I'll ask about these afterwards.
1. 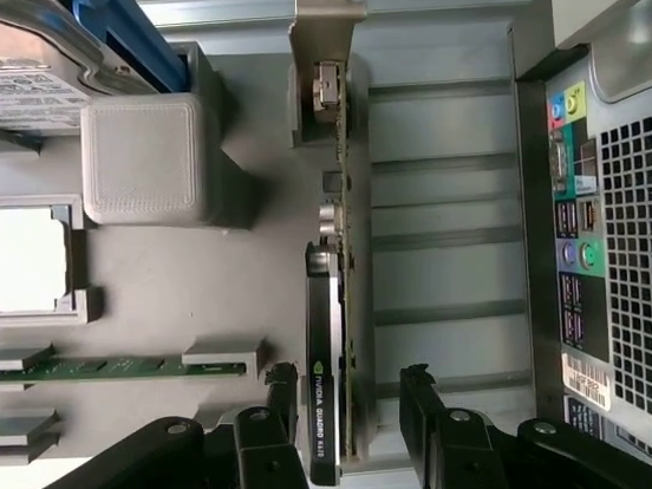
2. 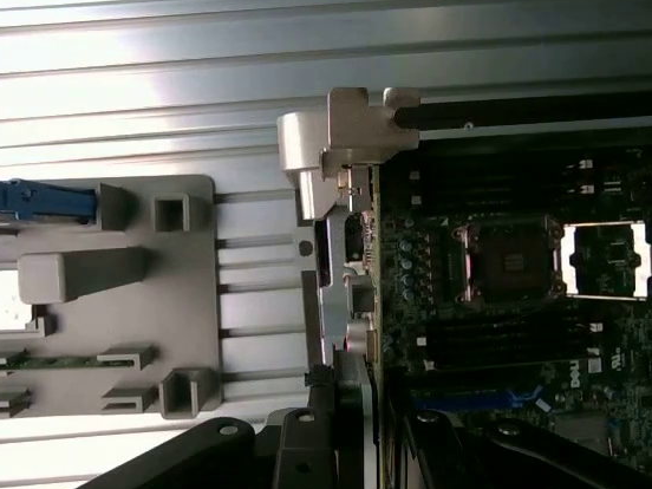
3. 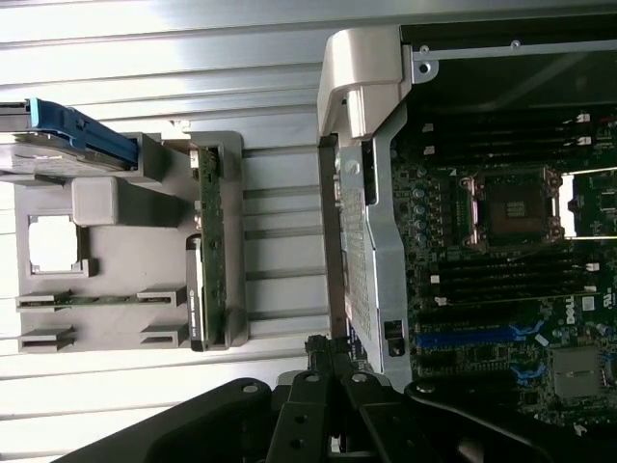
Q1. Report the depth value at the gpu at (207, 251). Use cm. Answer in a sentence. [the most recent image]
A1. The camera sees the gpu at (207, 251) at a depth of 29.6 centimeters.

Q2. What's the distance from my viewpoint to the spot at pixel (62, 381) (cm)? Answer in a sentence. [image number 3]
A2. Along the camera's viewing axis, the spot at pixel (62, 381) is 37.4 centimeters out.

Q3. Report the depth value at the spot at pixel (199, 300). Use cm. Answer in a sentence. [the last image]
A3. As far as I can tell, the spot at pixel (199, 300) is 29.0 centimeters from the camera.

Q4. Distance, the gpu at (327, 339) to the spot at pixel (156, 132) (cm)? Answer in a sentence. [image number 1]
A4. Taking depth into account, the gpu at (327, 339) and the spot at pixel (156, 132) are 9.7 centimeters apart.

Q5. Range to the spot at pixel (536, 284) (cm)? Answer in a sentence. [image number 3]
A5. The depth at the spot at pixel (536, 284) is 35.4 centimeters.

